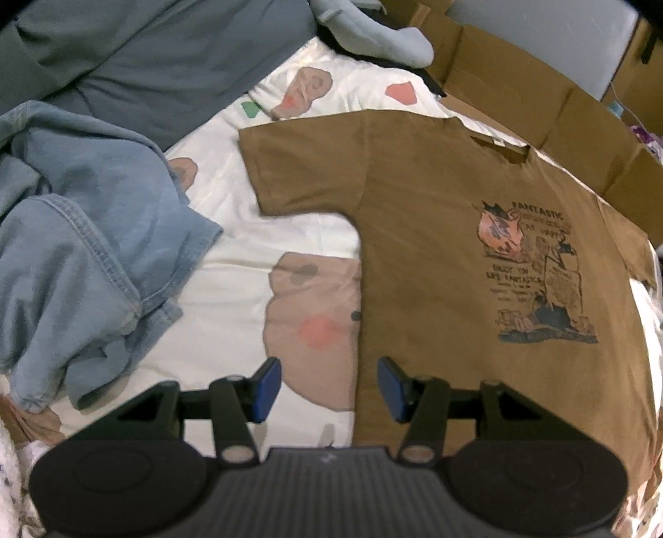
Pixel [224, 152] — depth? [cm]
about 40.9 cm
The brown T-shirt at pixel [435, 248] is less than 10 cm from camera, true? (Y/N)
N
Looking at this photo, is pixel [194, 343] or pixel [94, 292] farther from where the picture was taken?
pixel [194, 343]
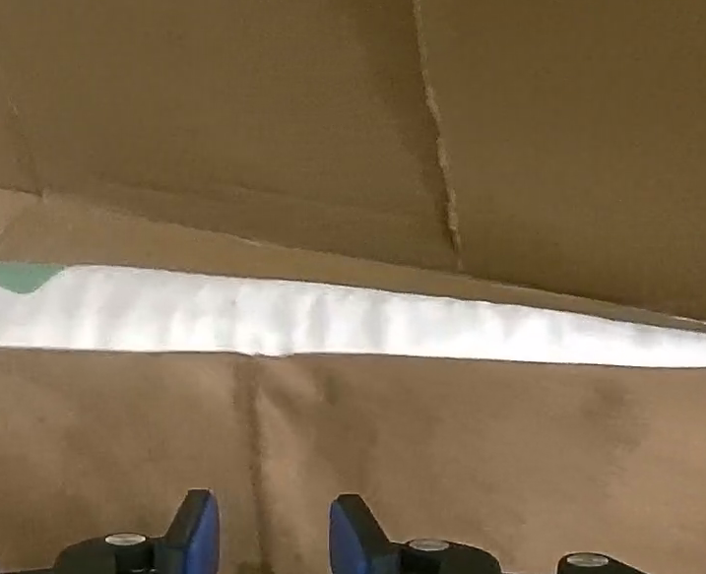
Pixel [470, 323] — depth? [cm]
about 22.8 cm
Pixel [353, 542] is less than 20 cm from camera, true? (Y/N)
Y
